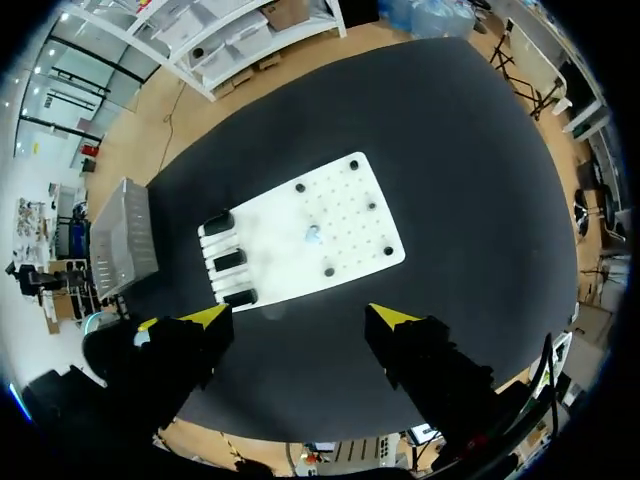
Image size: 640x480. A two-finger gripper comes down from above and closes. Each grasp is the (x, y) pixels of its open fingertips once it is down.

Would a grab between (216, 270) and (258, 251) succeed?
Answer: Yes

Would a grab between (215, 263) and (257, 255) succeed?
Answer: Yes

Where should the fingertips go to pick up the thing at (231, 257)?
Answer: [[231, 247], [239, 273]]

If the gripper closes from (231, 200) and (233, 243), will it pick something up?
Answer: Yes

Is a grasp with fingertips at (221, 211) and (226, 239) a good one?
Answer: Yes

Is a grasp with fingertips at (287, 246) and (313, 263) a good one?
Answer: No

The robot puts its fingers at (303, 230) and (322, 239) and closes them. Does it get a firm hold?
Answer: Yes

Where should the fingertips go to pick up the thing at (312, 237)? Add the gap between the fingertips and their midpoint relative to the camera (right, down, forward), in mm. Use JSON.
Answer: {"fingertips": [[303, 228], [324, 241]], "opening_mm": 33, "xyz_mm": [9, 2, 278]}

